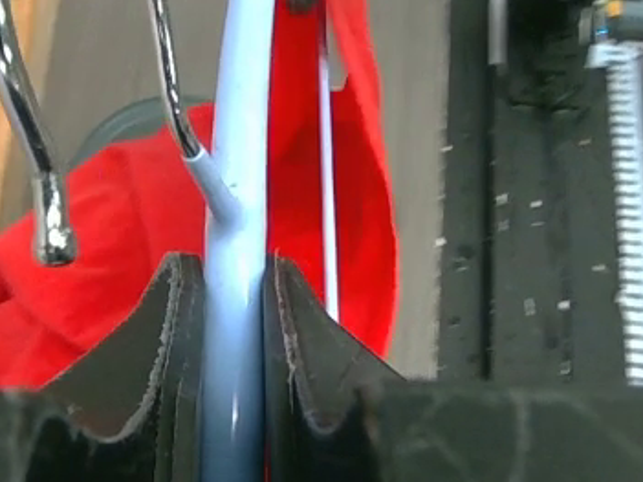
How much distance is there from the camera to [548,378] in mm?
579

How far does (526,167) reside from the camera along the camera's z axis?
0.634 m

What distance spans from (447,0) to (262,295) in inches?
24.61

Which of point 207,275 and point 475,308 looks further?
point 475,308

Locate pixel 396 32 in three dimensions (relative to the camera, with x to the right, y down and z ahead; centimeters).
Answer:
(7.0, -19.7, 67.3)

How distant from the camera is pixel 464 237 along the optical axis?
0.622m

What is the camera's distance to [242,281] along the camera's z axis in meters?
0.126

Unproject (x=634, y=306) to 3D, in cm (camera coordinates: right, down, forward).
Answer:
(24.6, 5.1, 60.0)

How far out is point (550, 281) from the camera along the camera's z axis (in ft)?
1.977

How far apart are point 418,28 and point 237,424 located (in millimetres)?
617

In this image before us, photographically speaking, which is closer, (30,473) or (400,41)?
(30,473)

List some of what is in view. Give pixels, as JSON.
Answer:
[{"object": "blue hanger", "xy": [239, 88]}]

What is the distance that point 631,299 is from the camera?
0.601 m

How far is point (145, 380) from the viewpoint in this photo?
83 mm

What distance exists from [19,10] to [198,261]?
56.6 cm

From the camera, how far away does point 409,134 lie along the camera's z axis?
25.22 inches

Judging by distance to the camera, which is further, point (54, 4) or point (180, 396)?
point (54, 4)

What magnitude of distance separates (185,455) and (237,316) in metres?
0.035
